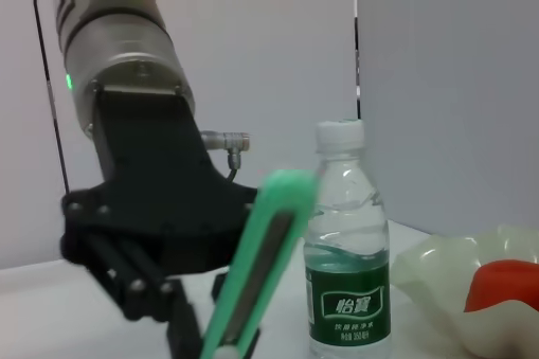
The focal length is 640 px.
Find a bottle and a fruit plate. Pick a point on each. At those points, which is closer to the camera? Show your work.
Bottle: at (346, 251), depth ≈ 42.3 cm
Fruit plate: at (435, 270), depth ≈ 57.2 cm
Compare the depths: 42.3 < 57.2
Closer: bottle
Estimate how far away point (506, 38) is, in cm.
63.8
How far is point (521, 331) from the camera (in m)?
0.42
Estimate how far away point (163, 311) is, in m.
0.26
